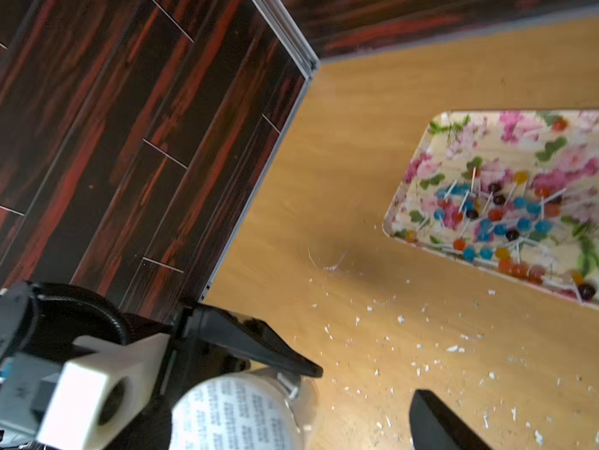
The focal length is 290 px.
**Question:** What distance is the flowered tray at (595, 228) from the robot's fingertips? Measure in inches. Digits only.
**Answer:** 16.1

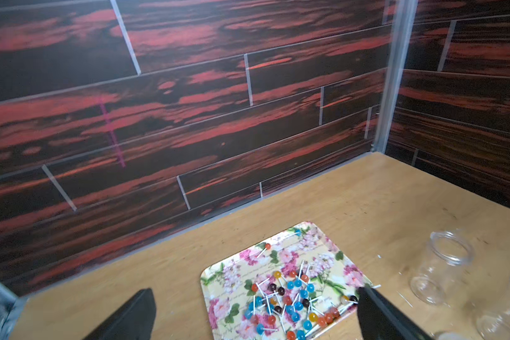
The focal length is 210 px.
**Question:** What distance is the flowered tray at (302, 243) from the robot's fingertips? Measure in inches. Digits only.
**Answer:** 16.8

